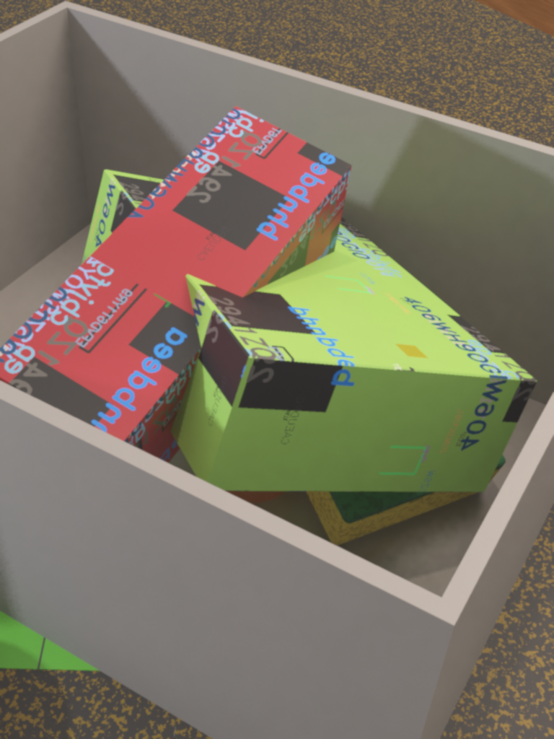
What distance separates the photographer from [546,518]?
0.546 m

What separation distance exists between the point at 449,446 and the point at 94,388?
0.536 feet

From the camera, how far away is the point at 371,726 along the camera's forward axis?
36.0cm

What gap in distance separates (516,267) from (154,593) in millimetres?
297

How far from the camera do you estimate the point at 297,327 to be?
40.7 centimetres

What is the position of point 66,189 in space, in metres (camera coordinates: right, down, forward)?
(-0.152, -0.130, 0.693)

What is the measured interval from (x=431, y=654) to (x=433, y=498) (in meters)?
0.211

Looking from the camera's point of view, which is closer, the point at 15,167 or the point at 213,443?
the point at 213,443

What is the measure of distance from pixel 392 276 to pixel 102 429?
20.1 centimetres

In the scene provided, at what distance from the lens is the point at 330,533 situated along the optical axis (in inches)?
20.25

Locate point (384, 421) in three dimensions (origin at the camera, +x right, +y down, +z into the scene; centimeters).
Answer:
(4.6, 2.2, 41.4)

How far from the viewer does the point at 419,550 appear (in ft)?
1.713

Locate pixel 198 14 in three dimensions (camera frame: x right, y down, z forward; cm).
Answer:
(-8.5, -38.2, 103.4)

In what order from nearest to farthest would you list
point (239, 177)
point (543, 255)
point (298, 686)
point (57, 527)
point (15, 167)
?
point (298, 686) → point (57, 527) → point (239, 177) → point (543, 255) → point (15, 167)

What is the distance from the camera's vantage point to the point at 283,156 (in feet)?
1.525

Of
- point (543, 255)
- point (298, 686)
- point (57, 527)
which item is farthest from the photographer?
point (543, 255)

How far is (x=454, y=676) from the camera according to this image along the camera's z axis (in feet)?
1.239

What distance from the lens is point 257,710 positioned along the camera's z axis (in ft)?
1.317

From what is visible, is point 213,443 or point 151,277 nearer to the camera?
point 213,443

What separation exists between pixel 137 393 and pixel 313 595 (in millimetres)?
114

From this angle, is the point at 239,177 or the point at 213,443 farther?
the point at 239,177

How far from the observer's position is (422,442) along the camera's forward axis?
0.431 m

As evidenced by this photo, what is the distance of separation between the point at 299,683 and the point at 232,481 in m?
0.084
